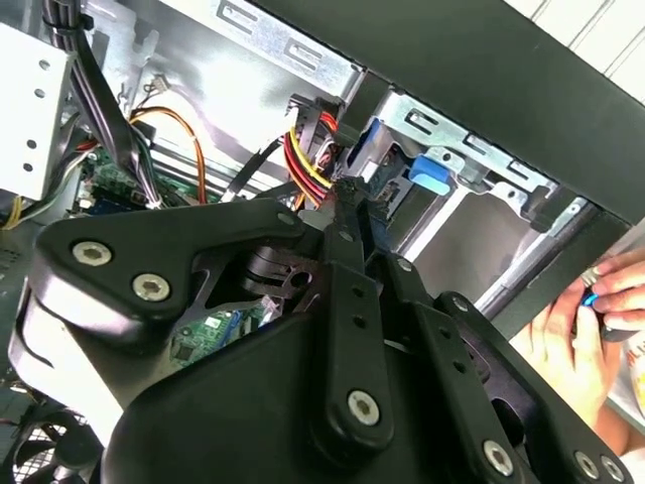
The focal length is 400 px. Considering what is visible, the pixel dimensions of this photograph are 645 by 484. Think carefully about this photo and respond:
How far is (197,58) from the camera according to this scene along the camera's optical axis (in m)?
0.277

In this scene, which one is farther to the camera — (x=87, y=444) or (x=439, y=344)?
(x=87, y=444)

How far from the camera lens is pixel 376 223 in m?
0.146

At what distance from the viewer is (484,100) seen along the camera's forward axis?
13.3 cm

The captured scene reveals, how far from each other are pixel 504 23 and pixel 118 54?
0.650 feet

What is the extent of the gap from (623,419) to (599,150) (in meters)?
0.637

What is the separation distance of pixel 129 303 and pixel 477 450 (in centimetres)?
6.1

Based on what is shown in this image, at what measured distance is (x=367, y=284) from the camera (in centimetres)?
9.7

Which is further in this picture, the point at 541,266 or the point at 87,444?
the point at 87,444

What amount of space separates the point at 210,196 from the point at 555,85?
264mm

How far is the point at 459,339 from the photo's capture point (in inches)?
3.73

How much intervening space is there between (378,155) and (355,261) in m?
0.076

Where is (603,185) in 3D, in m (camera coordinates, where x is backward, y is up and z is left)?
(-0.152, 0.021, -0.109)

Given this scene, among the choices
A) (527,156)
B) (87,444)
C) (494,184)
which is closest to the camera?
(527,156)

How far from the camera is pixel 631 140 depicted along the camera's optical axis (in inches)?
5.64

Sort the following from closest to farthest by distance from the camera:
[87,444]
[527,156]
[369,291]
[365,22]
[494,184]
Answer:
[369,291] < [365,22] < [527,156] < [494,184] < [87,444]

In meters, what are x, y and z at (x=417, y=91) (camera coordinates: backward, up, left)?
(-0.131, 0.049, -0.032)

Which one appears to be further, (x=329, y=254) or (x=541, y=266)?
(x=541, y=266)

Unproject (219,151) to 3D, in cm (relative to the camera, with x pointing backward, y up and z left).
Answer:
(-31.4, 6.9, 8.0)

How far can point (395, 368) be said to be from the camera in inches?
3.39

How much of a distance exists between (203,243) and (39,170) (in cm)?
10.5

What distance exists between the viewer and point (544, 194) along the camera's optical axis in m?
0.162

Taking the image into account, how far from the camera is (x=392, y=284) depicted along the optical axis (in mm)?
114
